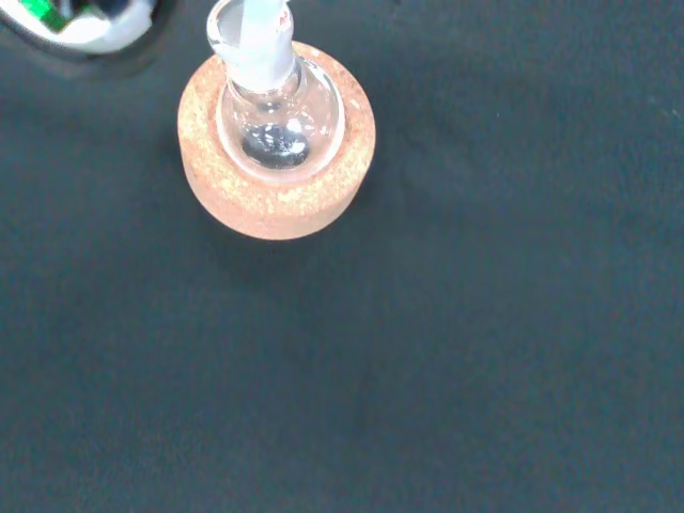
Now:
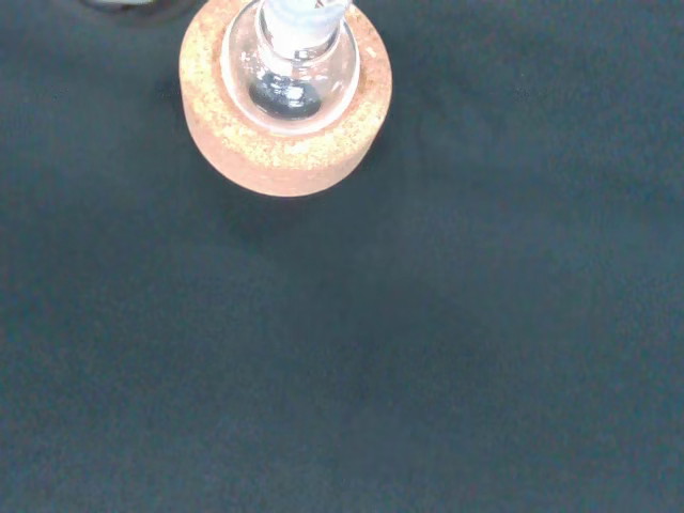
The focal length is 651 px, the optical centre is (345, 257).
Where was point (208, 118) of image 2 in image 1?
[206, 172]
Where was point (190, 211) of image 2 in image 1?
[192, 257]
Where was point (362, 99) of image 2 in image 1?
[349, 147]
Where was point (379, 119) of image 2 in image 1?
[365, 164]
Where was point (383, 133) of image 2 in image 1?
[369, 177]
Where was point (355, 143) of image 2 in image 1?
[343, 188]
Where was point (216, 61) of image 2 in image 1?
[211, 120]
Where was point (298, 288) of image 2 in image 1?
[296, 325]
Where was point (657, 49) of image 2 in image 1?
[625, 84]
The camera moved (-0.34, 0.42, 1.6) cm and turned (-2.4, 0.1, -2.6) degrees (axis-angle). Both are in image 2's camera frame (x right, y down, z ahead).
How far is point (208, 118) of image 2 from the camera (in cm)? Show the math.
Match in image 1: (206, 172)
Lens distortion: small
Without the rotation = (206, 172) rotated by (2.4, -0.1, 2.6) degrees = (209, 138)
Disparity in y = 138 - 118 = 20 px
Pixels from centre = 138 - 257 = -119 px
Depth = (focal length * move down - pixels from centre * move ahead) / disparity = (651 * 0.42 - (-119) * 1.6) / 20 = (273.42 - (-190.4)) / 20 = 463.82 / 20 = 23.2 cm
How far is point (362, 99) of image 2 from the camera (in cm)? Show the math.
Match in image 1: (349, 147)
Lens distortion: small
Without the rotation = (349, 147) rotated by (2.4, -0.1, 2.6) degrees = (354, 119)
Disparity in y = 119 - 99 = 20 px
Pixels from centre = 119 - 257 = -138 px
Depth = (focal length * move down - pixels from centre * move ahead) / disparity = (651 * 0.42 - (-138) * 1.6) / 20 = (273.42 - (-220.8)) / 20 = 494.22 / 20 = 24.7 cm
